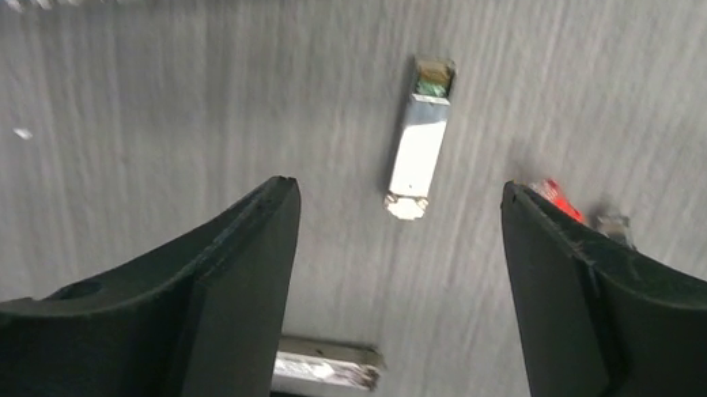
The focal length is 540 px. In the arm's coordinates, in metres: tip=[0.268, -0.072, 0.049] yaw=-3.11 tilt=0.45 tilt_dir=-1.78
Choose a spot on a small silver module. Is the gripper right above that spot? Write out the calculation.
Small silver module: pixel (424, 124)
Where the gripper would land: (387, 130)
Gap right in the picture ≈ 0.012 m
Gap up in the picture ≈ 0.005 m
Picture right, in the arm's axes = (cos(yaw), sin(yaw)) = (cos(-3.11), sin(-3.11)) = (-1.000, -0.032)
Picture up, in the arm's axes = (-sin(yaw), cos(yaw)) = (0.032, -1.000)
Move = gap right · picture right + gap up · picture up = 0.012 · (-1.000, -0.032) + 0.005 · (0.032, -1.000) = (-0.012, -0.005) m
New position = tip + move = (0.268, -0.072) + (-0.012, -0.005) = (0.256, -0.077) m
Length of the move = √((-0.012)² + (-0.005)²) = 0.013 m
Lined up (within 0.02 m)? 0.013 < 0.02, so yes
